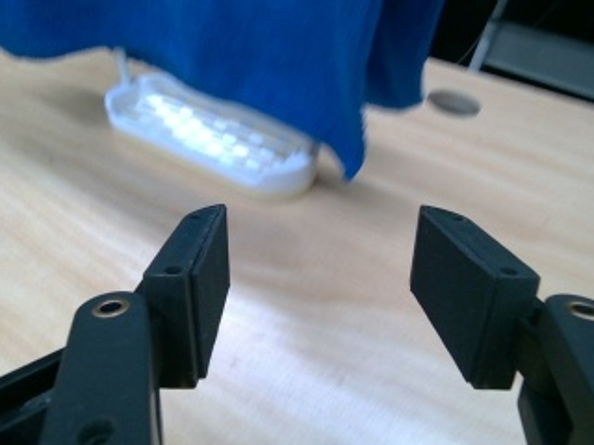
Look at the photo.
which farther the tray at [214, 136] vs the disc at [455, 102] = disc
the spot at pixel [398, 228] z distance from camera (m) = 0.253
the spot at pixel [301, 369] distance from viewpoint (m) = 0.183
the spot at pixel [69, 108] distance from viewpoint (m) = 0.319
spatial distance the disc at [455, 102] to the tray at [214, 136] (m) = 0.236
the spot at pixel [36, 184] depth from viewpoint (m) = 0.252
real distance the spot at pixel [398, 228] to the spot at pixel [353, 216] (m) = 0.029
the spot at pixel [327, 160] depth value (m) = 0.296
